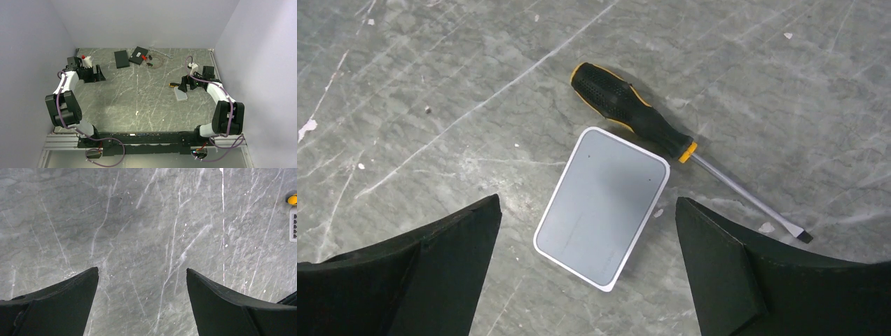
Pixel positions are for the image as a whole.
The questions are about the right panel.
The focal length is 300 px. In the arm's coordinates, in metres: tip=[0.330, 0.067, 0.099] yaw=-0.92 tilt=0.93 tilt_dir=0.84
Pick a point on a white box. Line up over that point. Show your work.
White box: pixel (601, 224)
Where the gripper would land: (615, 196)
Error right in the picture ≈ -0.010 m
Error up in the picture ≈ -0.020 m
Picture right, in the arm's axes = (cos(yaw), sin(yaw)) = (cos(-0.92), sin(-0.92)) = (0.606, -0.796)
Picture up, in the arm's axes = (-sin(yaw), cos(yaw)) = (0.796, 0.606)
Move = error right × picture right + error up × picture up = -0.010 × (0.606, -0.796) + (-0.020) × (0.796, 0.606) = (-0.022, -0.004) m
Goal = tip + move = (0.330, 0.067) + (-0.022, -0.004) = (0.308, 0.063) m
Length of the move = √((-0.022)² + (-0.004)²) = 0.022 m
Lined up to begin with (within 0.02 m)? 0.022 ≥ 0.02, so no
